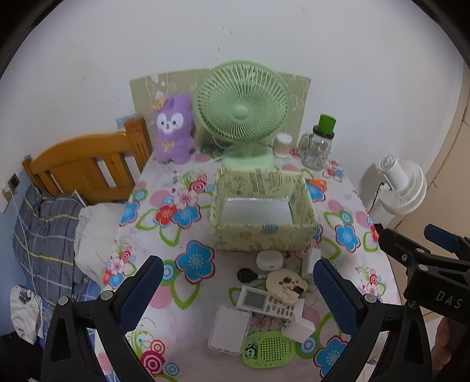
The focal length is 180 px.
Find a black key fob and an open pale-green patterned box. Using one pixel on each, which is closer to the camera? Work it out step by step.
Black key fob: at (246, 275), depth ≈ 33.6 cm
Open pale-green patterned box: at (264, 232), depth ≈ 30.4 cm
Comparison: 30.4 < 33.6
Closer to the camera: open pale-green patterned box
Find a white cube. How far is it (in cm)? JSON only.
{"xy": [300, 328], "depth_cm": 23.7}
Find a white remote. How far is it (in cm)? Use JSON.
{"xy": [264, 303], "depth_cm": 28.7}
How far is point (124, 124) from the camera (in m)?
0.49
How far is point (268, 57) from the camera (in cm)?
40.5
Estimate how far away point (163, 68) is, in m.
0.41
